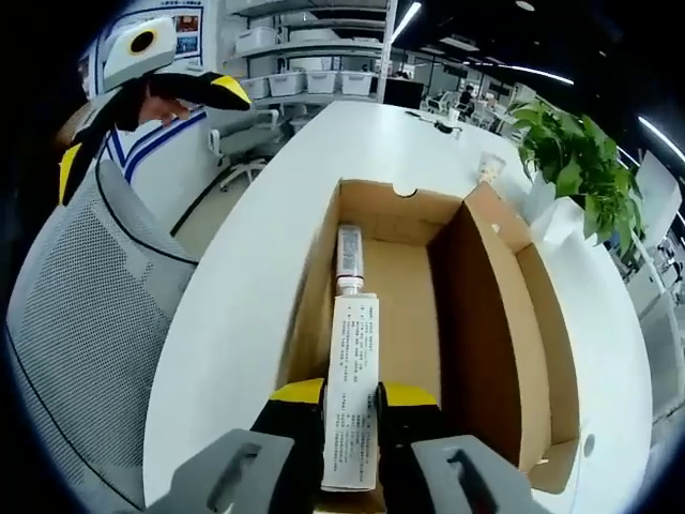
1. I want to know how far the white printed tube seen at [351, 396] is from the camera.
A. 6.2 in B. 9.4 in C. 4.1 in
C
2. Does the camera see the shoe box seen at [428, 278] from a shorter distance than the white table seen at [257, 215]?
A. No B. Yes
B
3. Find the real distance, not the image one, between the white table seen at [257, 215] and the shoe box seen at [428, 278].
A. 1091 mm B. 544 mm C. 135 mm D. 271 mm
D
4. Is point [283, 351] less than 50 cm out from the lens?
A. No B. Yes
B
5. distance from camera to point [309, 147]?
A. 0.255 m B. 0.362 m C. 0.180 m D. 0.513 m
D
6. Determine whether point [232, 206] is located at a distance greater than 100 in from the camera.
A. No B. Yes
A
